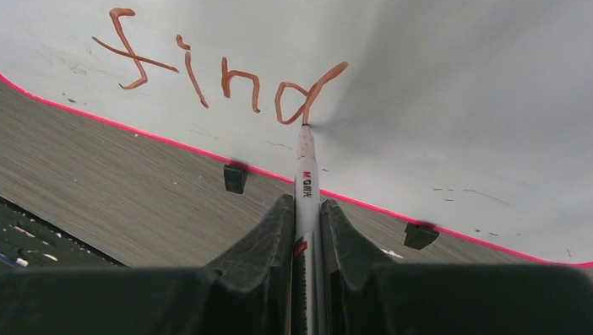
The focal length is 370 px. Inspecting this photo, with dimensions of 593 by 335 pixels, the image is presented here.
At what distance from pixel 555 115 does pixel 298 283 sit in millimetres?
105

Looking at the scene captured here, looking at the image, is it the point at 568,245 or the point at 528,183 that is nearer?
the point at 528,183

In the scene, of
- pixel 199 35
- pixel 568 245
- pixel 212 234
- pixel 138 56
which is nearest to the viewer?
pixel 199 35

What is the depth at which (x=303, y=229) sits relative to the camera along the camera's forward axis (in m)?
0.12

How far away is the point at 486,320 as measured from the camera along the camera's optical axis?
3.1 cm

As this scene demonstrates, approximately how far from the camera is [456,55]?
0.373 ft

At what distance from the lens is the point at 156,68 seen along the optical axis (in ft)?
0.60

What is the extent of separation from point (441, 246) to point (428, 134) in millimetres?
170

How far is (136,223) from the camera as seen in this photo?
13.21 inches

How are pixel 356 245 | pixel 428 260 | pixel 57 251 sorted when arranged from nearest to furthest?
pixel 356 245
pixel 428 260
pixel 57 251

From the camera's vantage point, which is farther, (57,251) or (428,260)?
(57,251)

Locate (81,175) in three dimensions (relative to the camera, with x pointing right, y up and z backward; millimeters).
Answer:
(-186, -7, -326)

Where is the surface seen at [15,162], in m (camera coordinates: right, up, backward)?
(-0.247, 0.005, -0.332)

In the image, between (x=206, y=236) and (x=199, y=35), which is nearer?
(x=199, y=35)

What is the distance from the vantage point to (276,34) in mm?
134

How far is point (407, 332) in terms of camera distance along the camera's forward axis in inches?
1.20

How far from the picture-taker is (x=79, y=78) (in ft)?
0.74

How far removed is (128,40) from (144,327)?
0.17 metres

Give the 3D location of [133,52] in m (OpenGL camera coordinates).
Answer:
(-0.078, 0.055, -0.178)

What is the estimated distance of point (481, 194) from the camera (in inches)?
7.42

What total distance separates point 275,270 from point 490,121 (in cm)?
10.6

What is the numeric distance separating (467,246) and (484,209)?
0.332ft

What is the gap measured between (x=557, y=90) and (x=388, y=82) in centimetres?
5.6
